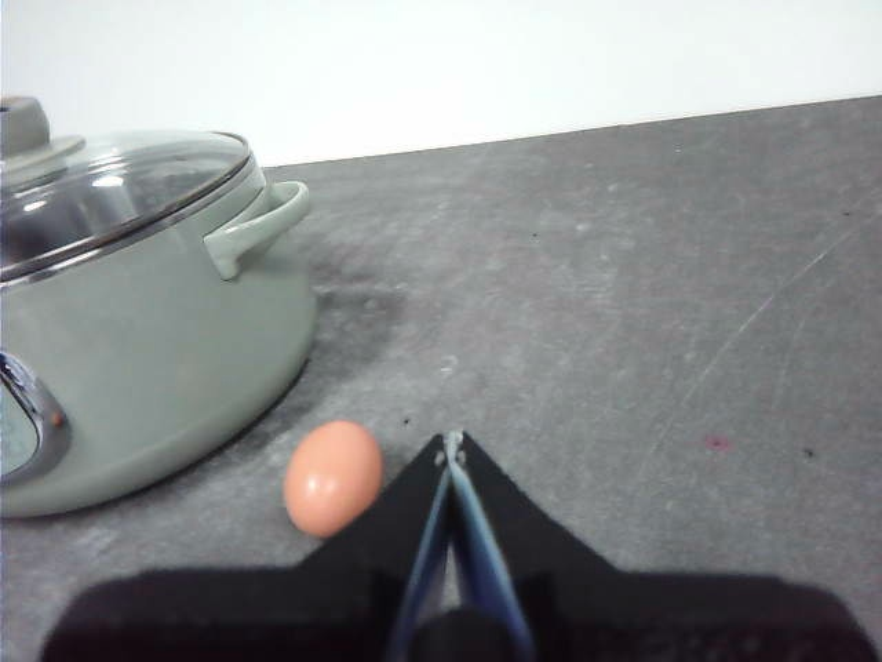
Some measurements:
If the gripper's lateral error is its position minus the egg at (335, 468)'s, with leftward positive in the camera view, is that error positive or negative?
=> Negative.
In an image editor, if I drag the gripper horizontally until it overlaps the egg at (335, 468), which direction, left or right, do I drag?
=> Left.
